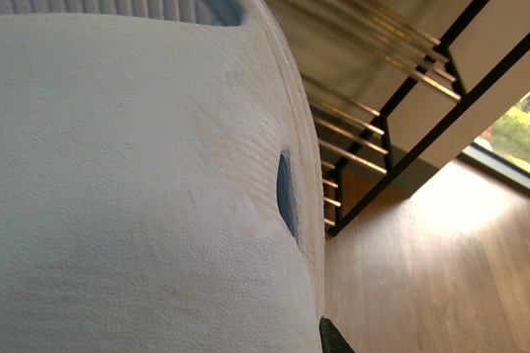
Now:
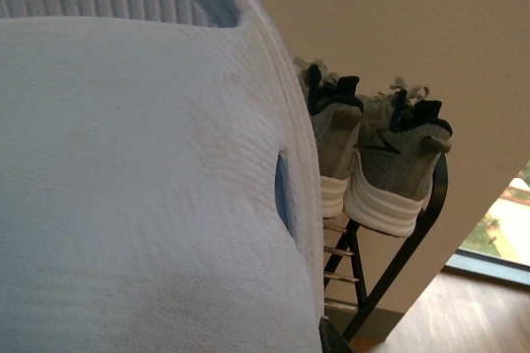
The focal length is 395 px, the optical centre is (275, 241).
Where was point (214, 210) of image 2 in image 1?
moved
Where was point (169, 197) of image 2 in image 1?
moved
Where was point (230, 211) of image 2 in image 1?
moved
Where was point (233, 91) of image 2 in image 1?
moved
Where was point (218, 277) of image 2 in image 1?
moved
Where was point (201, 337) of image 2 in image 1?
moved
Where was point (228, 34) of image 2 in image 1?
moved
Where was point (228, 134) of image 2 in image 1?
moved
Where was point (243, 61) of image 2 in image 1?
moved
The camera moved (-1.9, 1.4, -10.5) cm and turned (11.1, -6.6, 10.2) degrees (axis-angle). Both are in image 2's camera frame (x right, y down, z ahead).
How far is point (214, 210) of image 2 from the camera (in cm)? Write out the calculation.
In image 1: it moved, so can't triangulate
Depth by eye ≈ 7.0 cm
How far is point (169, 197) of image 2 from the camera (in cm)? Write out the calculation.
In image 1: it moved, so can't triangulate
Depth by eye ≈ 6.8 cm
